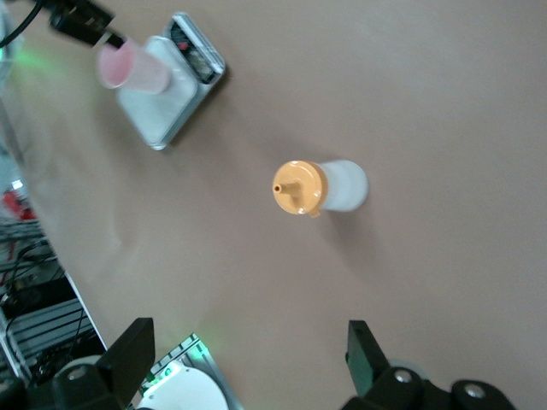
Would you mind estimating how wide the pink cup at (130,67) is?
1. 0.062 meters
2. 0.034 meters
1.
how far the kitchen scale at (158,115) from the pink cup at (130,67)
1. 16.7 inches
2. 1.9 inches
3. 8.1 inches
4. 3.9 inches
4.
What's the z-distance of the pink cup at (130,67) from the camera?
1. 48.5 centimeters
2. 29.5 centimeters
1.
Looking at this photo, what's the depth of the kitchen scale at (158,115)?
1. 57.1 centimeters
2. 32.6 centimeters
1.
